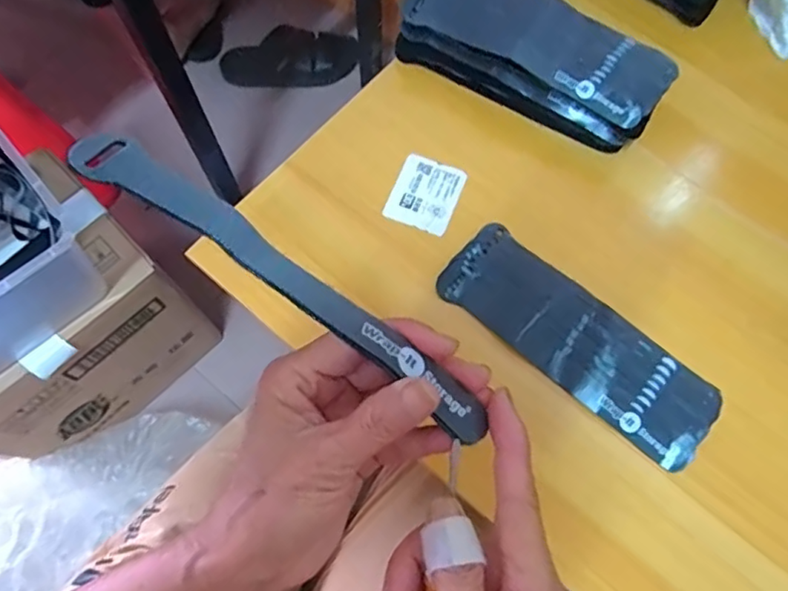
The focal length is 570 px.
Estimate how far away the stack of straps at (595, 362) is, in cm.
39.5
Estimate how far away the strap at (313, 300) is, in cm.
22.7
